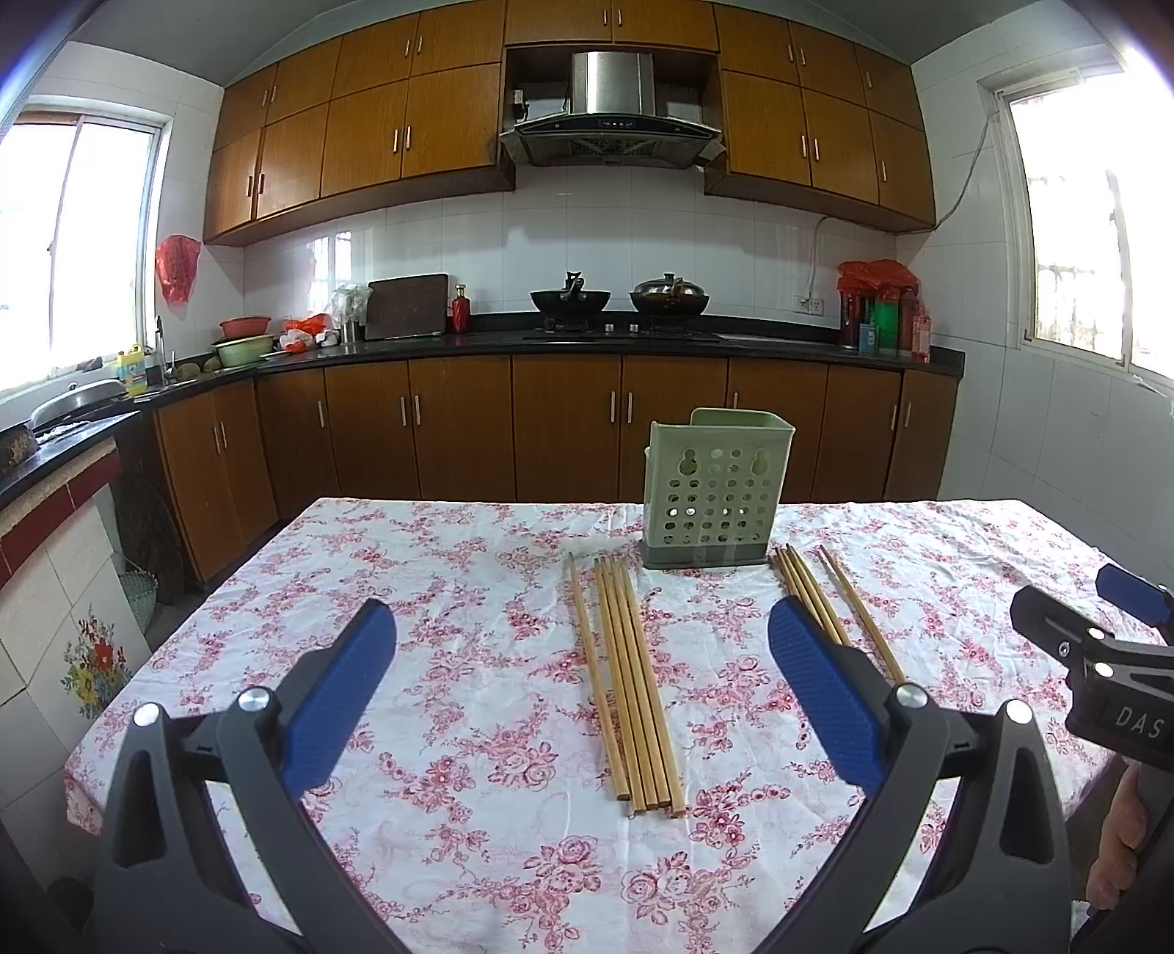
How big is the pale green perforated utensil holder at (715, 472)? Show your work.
Real size ≈ 14.9 cm
Opposite edges: (713, 565), (722, 409)
Size in pixels = sqrt((722 - 713)^2 + (565 - 409)^2) = 156 px
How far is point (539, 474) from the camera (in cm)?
157.6
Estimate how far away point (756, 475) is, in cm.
37.8
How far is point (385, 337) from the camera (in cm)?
184.2
